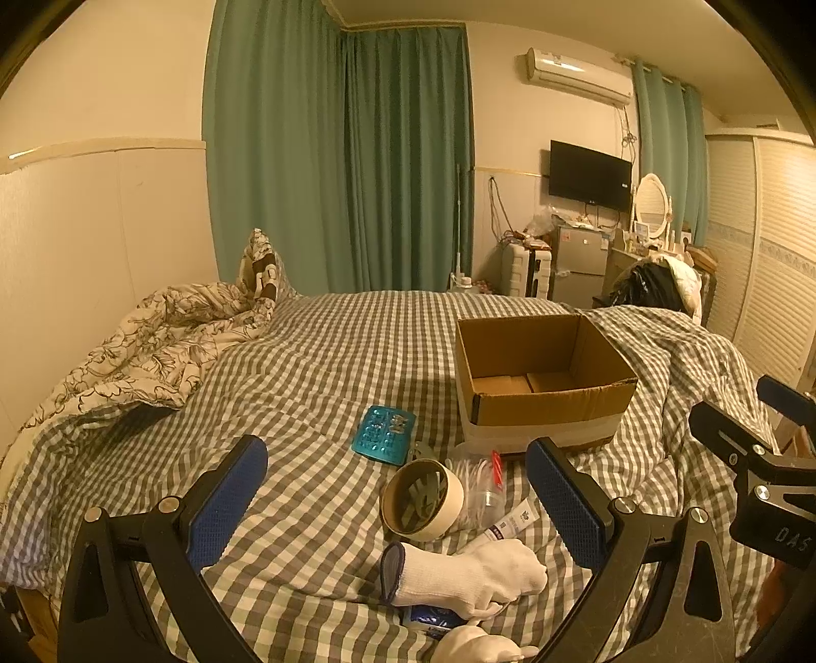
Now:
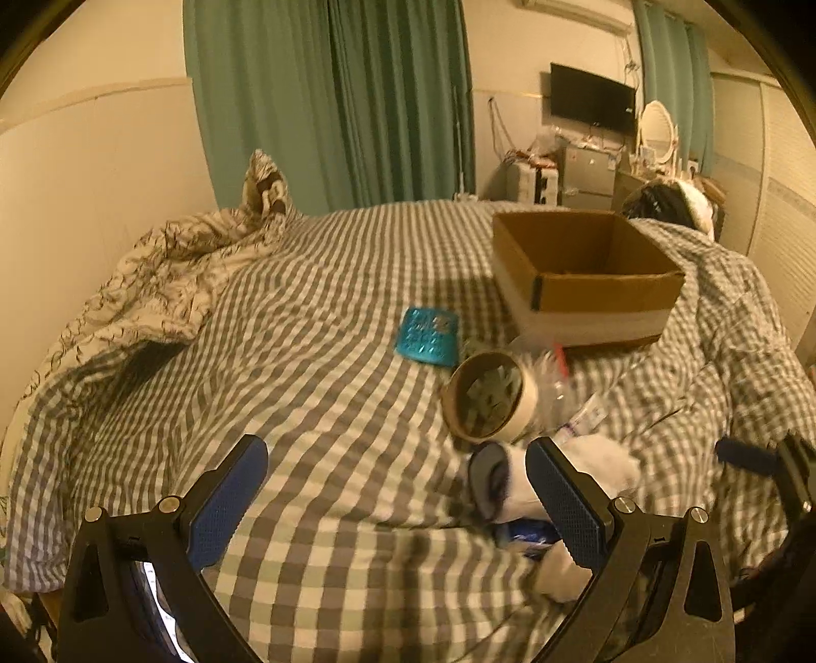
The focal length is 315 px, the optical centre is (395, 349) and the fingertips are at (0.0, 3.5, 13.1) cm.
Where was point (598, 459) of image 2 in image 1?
[501, 566]
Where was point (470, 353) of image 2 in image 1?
[416, 456]
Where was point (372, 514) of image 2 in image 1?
[290, 583]
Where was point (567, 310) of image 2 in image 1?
[506, 424]
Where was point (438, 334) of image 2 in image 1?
[392, 433]
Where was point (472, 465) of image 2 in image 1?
[385, 558]
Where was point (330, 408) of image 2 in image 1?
[276, 498]
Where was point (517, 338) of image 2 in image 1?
[461, 444]
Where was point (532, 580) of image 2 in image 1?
[429, 655]
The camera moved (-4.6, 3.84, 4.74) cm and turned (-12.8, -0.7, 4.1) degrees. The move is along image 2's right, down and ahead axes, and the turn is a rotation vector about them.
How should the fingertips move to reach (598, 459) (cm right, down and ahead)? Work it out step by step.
Match in image 1: (501, 566)
Lens distortion: too large to triangulate
Depth by eye: about 17.6 cm
Right of the camera: about 14.1 cm
Down from the camera: about 7.7 cm
From the fingertips = (right, down, depth) - fingertips = (14.1, 7.7, 17.6) - (0.0, 3.5, 13.1) = (14.1, 4.2, 4.5) cm
Between the fingers? no
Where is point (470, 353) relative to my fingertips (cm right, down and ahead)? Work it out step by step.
Match in image 1: (416, 456)
Lens distortion: small
With the camera's turn undone = (416, 456) rotated by (12.8, 0.7, -4.1) degrees = (424, 380)
Parallax in x = 424 - 470 = -46 px
Pixels from centre = 424 - 395 = 29 px
Depth = (focal length * move right - pixels from centre * move ahead) / parallax = (315 * (-4.6) - 29 * 4.74) / (-46) = (-1449 - 137.46) / (-46) = -1586.46 / (-46) = 34.5 cm
Right of the camera: about 8.4 cm
Down from the camera: about 0.5 cm
From the fingertips = (right, down, depth) - fingertips = (8.4, 0.5, 34.5) - (0.0, 3.5, 13.1) = (8.4, -3.0, 21.4) cm
Between the fingers? no
